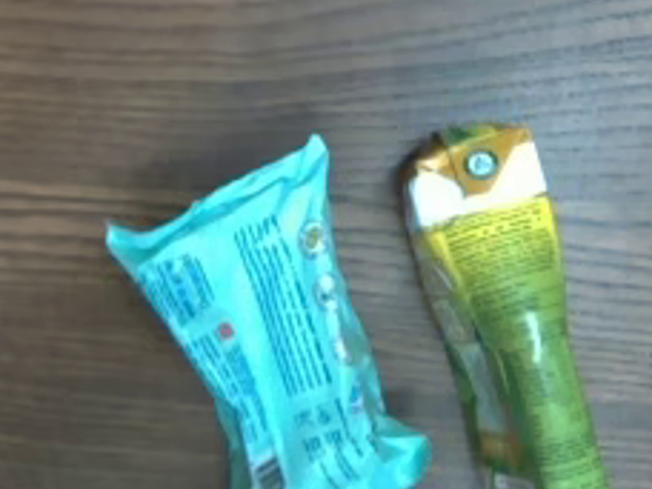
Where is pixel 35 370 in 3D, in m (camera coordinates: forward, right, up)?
(0.352, -0.108, -0.047)

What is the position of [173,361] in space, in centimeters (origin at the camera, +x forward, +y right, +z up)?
(34.9, -5.7, -4.4)

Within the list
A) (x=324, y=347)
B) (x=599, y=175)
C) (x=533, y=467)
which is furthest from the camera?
(x=599, y=175)

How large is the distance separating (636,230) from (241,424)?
0.159 m

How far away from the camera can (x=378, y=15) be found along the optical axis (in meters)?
0.343

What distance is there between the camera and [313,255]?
31.6 centimetres

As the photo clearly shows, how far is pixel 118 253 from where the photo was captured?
0.316m

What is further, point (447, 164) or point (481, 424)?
point (481, 424)

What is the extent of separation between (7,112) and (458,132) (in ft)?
0.558

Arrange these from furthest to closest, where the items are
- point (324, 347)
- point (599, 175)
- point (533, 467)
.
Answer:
point (599, 175) > point (324, 347) > point (533, 467)

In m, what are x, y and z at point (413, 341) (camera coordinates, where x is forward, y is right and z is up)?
(0.344, 0.032, -0.036)

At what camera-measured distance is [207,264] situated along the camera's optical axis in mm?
316

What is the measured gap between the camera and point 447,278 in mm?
294

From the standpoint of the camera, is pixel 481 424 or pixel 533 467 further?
pixel 481 424

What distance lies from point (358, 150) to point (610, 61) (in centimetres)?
9.9

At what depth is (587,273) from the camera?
341 millimetres

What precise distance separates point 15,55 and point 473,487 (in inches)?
9.23

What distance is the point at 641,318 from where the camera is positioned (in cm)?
34.0

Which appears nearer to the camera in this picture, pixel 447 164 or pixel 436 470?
pixel 447 164

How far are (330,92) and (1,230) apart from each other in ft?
0.437

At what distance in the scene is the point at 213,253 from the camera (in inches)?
12.46

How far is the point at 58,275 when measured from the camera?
35.1cm

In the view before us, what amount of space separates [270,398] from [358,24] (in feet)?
0.459
